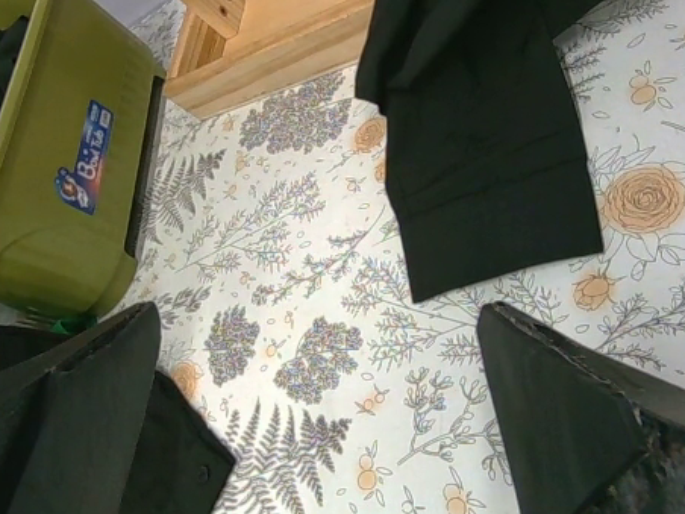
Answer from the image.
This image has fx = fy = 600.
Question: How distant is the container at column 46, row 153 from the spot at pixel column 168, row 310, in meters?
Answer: 0.173 m

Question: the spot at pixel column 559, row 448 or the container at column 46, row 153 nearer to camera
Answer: The spot at pixel column 559, row 448

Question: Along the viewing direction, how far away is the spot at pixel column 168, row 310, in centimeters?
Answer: 52.5 cm

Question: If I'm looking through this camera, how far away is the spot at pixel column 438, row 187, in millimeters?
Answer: 389 mm

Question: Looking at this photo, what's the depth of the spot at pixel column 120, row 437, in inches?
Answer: 4.7 in

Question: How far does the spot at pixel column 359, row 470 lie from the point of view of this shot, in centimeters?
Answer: 36.0 cm

